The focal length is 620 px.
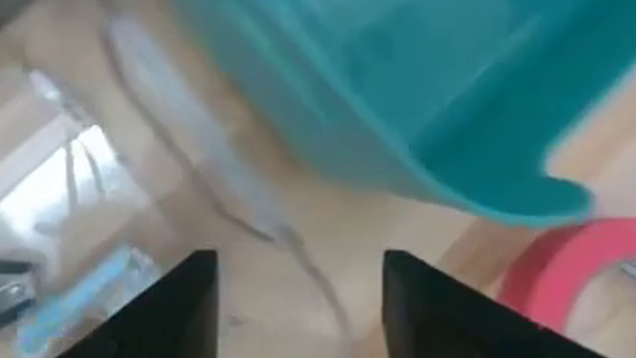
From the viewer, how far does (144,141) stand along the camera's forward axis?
0.815ft

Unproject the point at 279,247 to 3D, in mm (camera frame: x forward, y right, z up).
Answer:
(264, -17, -29)

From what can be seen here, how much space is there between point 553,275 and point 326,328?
0.10m

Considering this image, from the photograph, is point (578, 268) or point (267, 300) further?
point (578, 268)

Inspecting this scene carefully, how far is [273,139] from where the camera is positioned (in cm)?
26.7

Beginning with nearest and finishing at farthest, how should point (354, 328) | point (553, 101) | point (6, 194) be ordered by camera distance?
1. point (6, 194)
2. point (553, 101)
3. point (354, 328)

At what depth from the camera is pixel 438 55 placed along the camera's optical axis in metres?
0.30

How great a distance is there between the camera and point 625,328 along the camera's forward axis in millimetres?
320

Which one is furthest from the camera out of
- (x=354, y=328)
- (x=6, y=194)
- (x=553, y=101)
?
(x=354, y=328)

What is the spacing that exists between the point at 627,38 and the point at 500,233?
3.93 inches

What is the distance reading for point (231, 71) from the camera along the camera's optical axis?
24.5cm

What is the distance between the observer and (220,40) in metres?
0.22

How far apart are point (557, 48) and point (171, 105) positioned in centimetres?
18.3

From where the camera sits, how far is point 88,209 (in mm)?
238

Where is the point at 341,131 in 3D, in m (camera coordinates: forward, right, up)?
(0.181, 0.006, 0.014)

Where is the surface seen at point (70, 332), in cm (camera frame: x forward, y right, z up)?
(22.5, -9.4, -5.8)

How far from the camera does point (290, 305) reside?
0.865 ft

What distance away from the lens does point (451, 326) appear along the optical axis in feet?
0.26

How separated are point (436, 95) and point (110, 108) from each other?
14.8 cm

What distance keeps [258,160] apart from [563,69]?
136 millimetres

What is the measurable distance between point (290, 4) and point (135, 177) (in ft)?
0.34

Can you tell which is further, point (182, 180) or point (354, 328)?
point (354, 328)

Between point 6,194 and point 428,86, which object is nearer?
point 6,194
